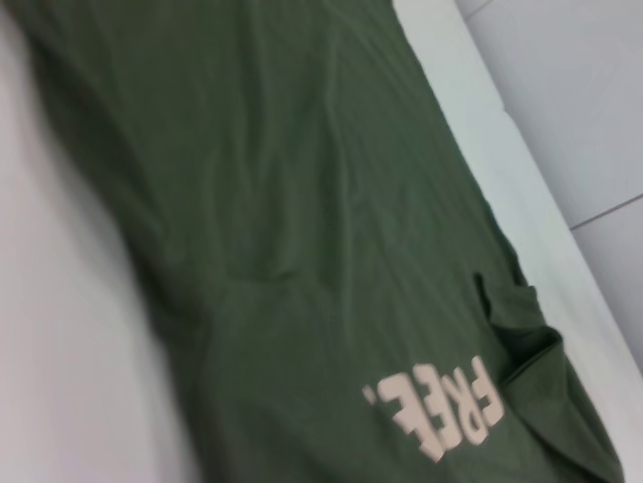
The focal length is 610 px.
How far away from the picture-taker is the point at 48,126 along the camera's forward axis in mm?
256

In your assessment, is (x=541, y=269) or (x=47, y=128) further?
(x=541, y=269)

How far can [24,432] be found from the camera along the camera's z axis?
193mm

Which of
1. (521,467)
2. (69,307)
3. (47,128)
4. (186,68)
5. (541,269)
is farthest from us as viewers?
(541,269)

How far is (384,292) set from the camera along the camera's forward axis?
1.315 feet

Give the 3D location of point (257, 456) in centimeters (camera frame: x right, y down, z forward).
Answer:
(-2.3, 8.4, 24.4)

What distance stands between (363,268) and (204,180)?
0.424 feet

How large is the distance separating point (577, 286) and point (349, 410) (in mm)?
572

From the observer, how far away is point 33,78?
261mm

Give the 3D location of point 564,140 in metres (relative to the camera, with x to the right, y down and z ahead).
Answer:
(0.375, -0.159, 0.930)

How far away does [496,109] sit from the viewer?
2.919ft

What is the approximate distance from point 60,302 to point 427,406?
0.236m

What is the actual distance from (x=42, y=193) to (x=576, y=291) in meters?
0.685

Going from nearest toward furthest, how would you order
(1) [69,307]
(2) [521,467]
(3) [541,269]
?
(1) [69,307] → (2) [521,467] → (3) [541,269]

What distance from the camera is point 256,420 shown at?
9.85 inches

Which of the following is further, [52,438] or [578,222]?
[578,222]

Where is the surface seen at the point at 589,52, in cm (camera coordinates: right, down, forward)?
(40.0, -28.2, 90.2)

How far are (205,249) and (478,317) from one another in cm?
28.2

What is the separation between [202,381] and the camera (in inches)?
9.43

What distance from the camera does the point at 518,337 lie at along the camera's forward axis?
496 mm

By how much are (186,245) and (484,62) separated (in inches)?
33.41

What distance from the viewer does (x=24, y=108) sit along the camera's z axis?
251 mm

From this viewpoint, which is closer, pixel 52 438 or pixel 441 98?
pixel 52 438
